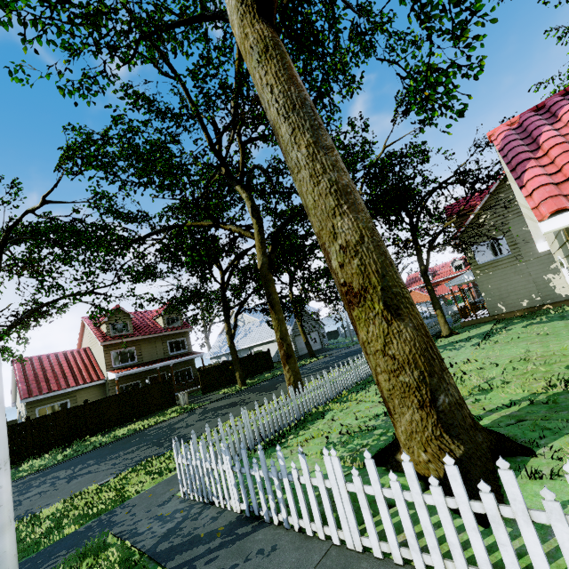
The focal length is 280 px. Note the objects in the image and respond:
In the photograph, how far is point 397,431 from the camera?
4562mm

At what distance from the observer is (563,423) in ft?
15.2

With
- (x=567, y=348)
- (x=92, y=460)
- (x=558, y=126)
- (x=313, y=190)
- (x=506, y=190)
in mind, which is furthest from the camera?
(x=506, y=190)

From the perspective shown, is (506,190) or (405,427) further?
(506,190)

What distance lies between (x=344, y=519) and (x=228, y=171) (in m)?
16.5

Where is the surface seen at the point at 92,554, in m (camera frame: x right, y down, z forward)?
(-3.21, 4.52, 4.77)

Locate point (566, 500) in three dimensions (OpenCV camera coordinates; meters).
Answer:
(3.15, 2.41, 3.17)

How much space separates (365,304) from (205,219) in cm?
1622

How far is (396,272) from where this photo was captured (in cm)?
464

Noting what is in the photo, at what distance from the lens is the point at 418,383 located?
4191 millimetres

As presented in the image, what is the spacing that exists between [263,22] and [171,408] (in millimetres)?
22451

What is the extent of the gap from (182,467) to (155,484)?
6.84 ft

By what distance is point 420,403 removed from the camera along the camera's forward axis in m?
4.14

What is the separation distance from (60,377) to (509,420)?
28411mm

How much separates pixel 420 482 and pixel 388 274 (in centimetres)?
308

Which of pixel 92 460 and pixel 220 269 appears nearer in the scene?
pixel 92 460

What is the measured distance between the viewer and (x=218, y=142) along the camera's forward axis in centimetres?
1614

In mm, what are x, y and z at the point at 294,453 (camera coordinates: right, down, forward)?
(236, 3911, 6570)

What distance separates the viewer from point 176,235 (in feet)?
58.9

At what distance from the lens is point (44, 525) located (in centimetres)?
640

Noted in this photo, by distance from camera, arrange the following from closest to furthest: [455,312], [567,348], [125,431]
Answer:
[567,348]
[125,431]
[455,312]

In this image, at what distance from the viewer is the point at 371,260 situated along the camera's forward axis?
4.62 meters

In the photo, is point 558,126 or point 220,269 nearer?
point 558,126
